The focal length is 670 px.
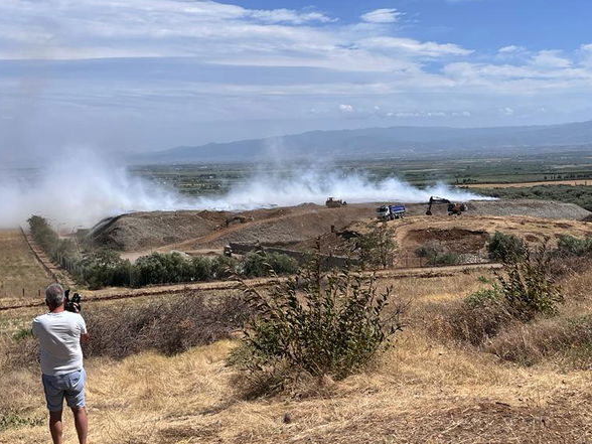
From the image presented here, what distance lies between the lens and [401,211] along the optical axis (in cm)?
5989

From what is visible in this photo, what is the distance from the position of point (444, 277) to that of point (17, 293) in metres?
22.5

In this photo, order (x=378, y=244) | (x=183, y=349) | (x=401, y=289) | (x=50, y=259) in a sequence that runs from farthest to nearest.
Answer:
(x=50, y=259) → (x=378, y=244) → (x=401, y=289) → (x=183, y=349)

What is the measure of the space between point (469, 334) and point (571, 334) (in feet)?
6.08

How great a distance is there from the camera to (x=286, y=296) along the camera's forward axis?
819cm

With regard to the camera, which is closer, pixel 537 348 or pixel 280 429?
pixel 280 429

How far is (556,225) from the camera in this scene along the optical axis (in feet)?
156

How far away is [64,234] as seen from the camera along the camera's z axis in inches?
2759

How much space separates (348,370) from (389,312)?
5021mm

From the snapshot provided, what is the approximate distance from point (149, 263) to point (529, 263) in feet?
93.8

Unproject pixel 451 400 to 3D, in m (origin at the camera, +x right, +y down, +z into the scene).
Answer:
(1.48, 1.70, 6.43)

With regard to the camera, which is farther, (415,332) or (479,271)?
(479,271)

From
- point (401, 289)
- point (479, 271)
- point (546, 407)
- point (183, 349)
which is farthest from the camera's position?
point (479, 271)

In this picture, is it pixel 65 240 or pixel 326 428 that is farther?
pixel 65 240

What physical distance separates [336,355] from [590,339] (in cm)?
311

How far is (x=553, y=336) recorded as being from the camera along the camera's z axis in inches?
333

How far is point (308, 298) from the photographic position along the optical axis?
27.1 ft

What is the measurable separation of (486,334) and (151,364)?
5.38 m

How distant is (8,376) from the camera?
10.8 meters

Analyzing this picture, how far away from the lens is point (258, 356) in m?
8.86

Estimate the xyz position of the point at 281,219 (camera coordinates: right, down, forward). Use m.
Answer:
(-1.31, -0.18, 59.13)

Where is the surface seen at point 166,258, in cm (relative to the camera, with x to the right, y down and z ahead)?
(-734, 206, 3752)

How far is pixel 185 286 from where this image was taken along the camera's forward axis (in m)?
31.5
